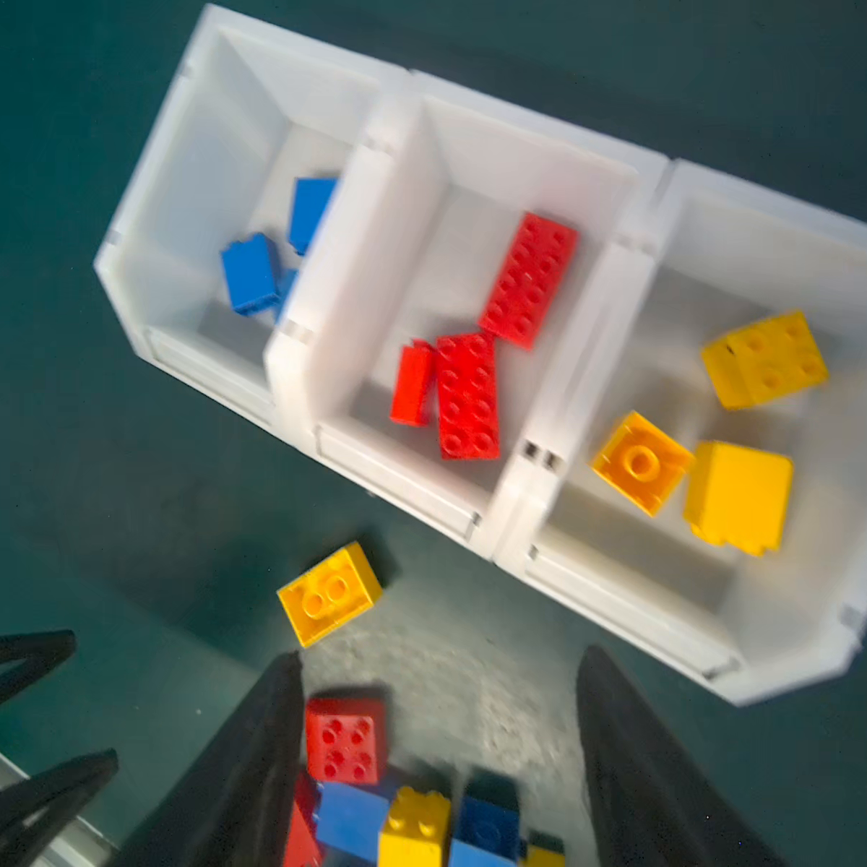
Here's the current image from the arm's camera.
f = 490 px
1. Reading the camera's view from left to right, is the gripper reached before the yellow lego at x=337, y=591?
no
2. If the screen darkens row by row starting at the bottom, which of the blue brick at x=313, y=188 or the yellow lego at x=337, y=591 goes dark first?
the yellow lego
